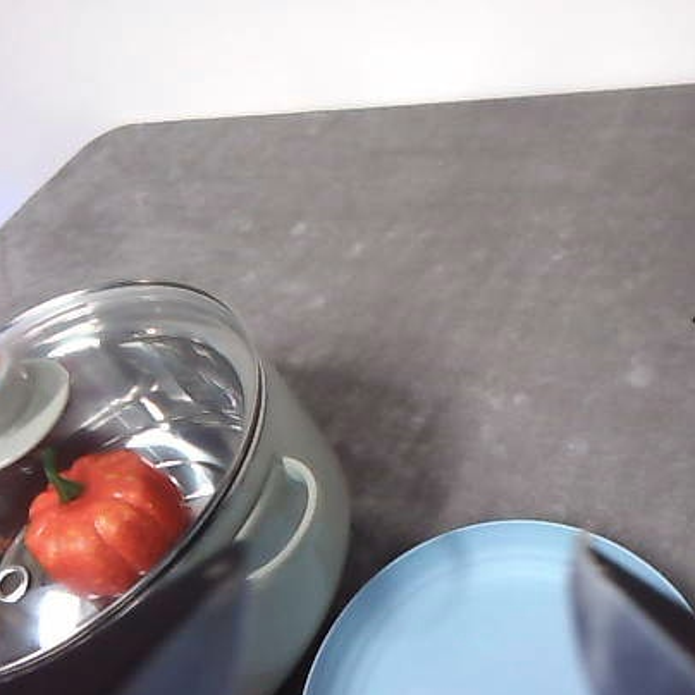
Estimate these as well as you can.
[request] Give the up/down error between the gripper's forward axis and the plate at [484, 671], measured in the wrist camera view.
[reply] 19.3 centimeters down.
[request] For the next grasp on the plate at [484, 671], shift left or shift right?
[reply] Right.
[request] How far away from the viewer does the plate at [484, 671] sit?
[reply] 39.4 centimeters.
